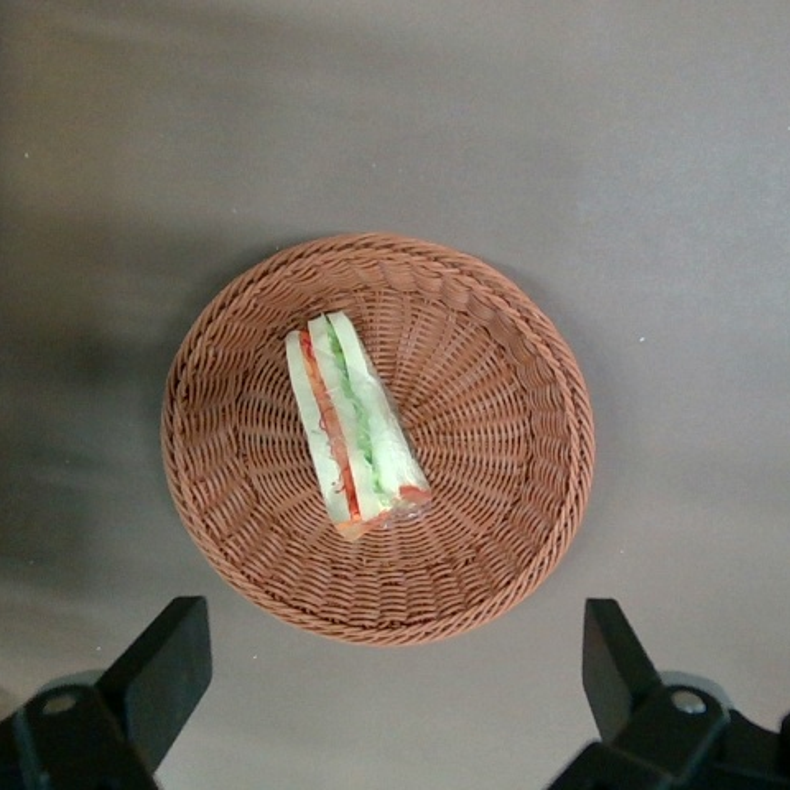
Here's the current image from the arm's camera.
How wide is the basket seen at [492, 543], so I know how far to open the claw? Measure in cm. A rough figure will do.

Roughly 29 cm.

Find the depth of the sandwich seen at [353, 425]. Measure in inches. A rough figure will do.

Roughly 16 in.

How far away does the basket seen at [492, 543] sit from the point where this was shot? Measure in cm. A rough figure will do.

Roughly 48 cm.

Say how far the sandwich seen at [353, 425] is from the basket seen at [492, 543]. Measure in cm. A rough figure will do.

Roughly 15 cm.

